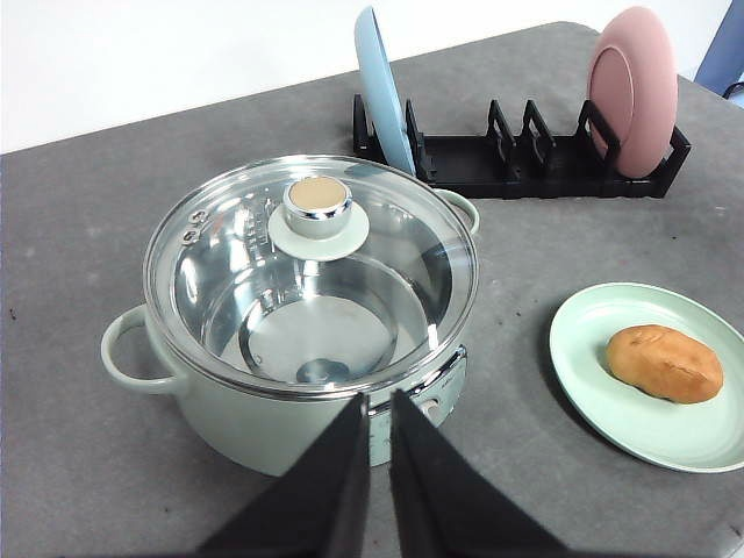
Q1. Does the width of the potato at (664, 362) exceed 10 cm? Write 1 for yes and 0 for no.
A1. 0

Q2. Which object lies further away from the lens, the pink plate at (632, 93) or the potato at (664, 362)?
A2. the pink plate

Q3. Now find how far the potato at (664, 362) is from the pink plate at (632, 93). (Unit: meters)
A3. around 0.316 m

